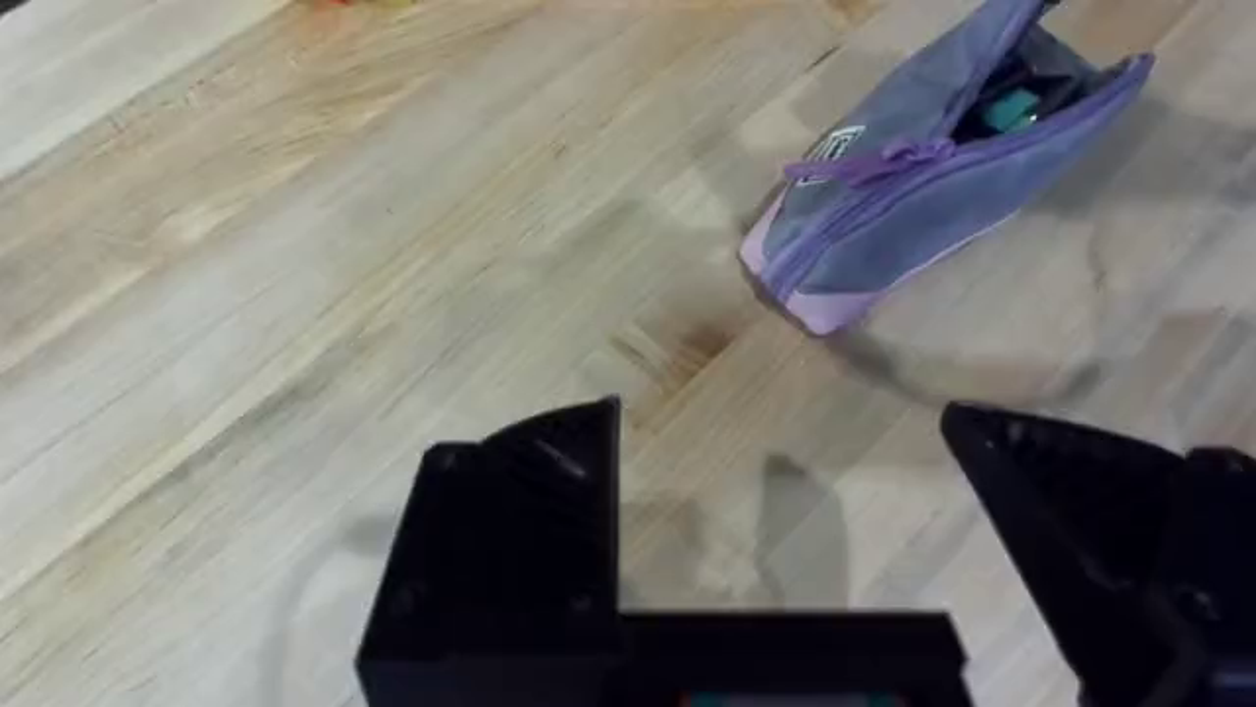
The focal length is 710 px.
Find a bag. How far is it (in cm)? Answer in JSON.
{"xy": [1031, 105], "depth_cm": 39.5}
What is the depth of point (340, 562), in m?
0.34
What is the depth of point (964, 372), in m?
0.40
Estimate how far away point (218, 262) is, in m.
0.37
